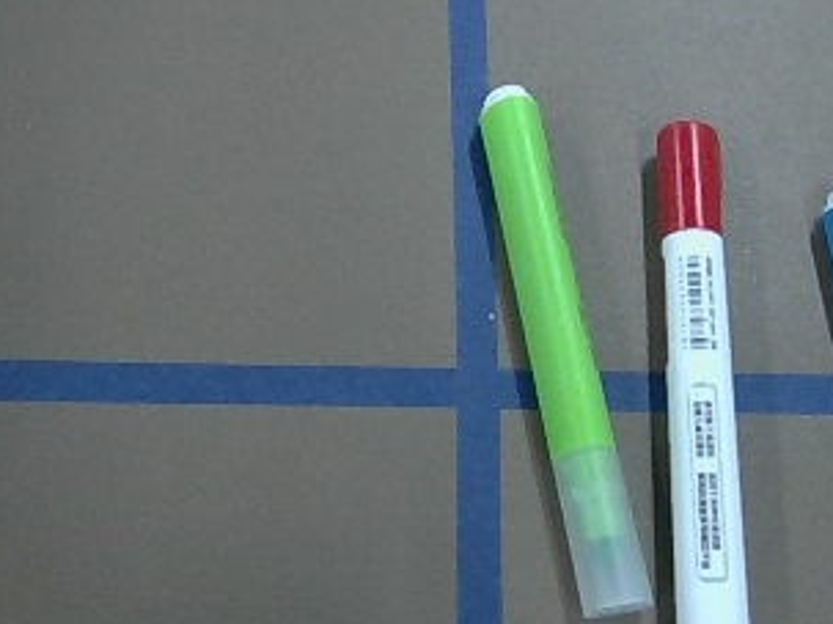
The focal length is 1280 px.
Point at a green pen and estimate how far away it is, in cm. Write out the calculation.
Pixel: (567, 377)
Edges: (506, 85), (618, 612)
Size in pixels = √((618 - 506)² + (612 - 85)²) = 539 px
Actual size ≈ 13.1 cm
Depth = focal length · actual size / size in pixels = 1280 · 13.1 / 539 = 31.1 cm
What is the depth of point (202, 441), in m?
0.29
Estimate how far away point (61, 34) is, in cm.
33.8
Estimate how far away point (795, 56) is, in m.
0.34
